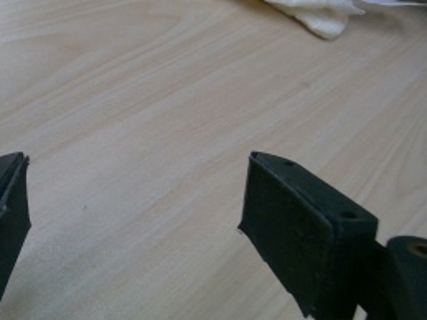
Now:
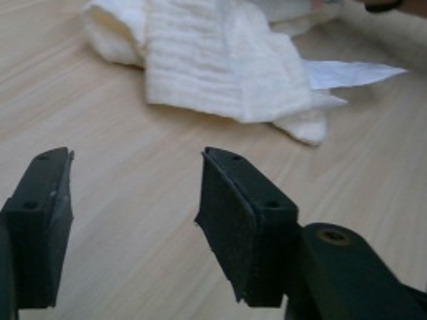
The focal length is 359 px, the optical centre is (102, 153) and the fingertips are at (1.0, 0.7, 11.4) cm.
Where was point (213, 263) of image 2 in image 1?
[268, 272]
